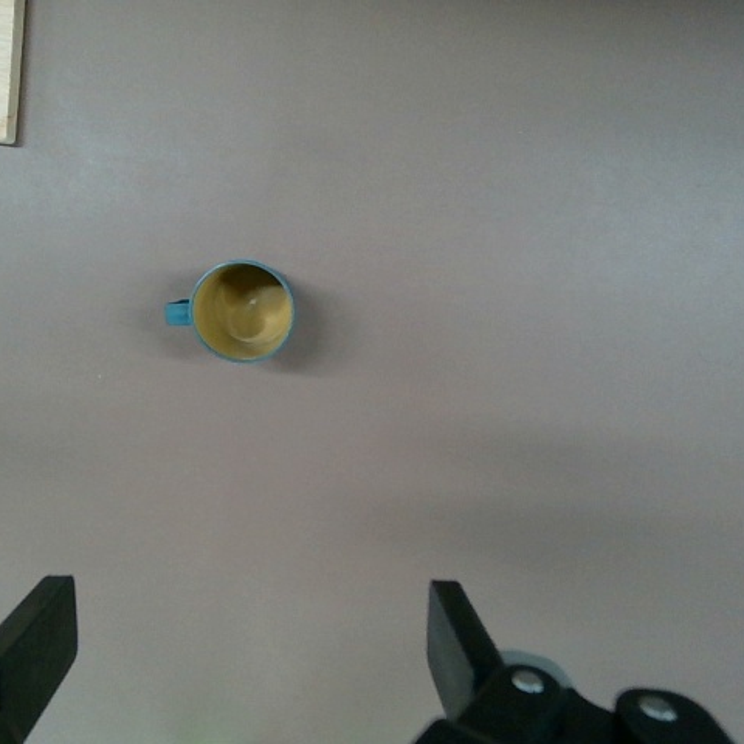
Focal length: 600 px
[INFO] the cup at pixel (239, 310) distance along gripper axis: 0.416 meters
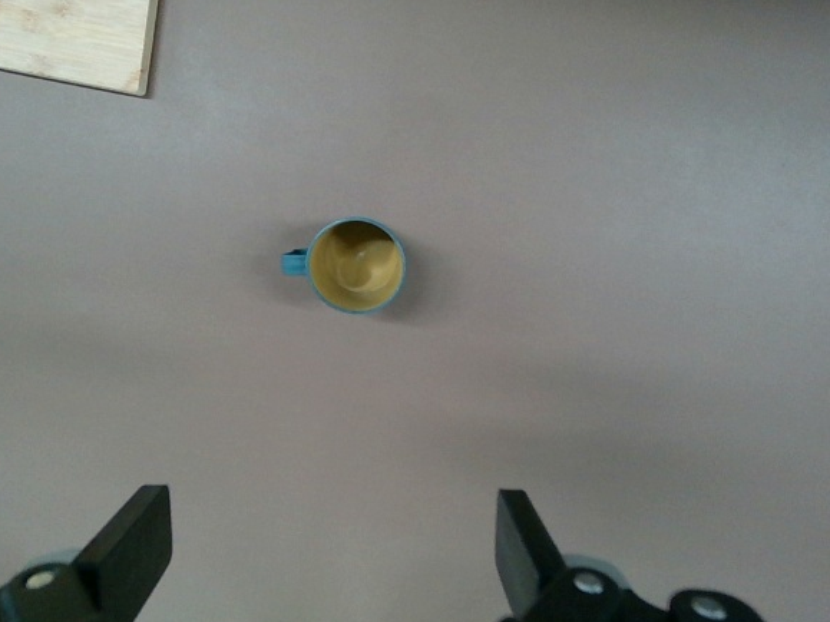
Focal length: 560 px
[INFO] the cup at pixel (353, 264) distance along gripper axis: 0.404 meters
